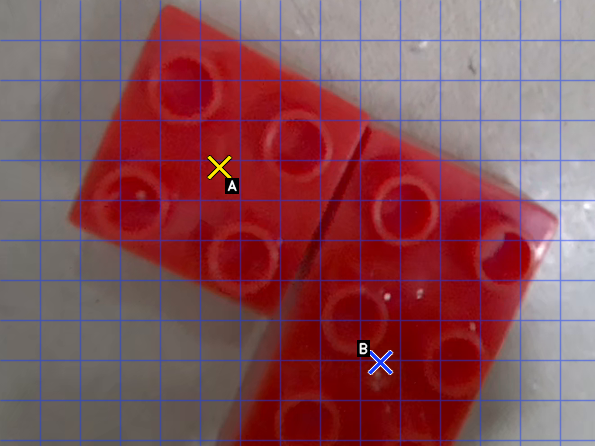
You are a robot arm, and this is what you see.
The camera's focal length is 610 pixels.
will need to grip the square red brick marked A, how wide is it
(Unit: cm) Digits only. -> 3.1
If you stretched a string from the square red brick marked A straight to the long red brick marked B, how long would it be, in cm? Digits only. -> 3.6
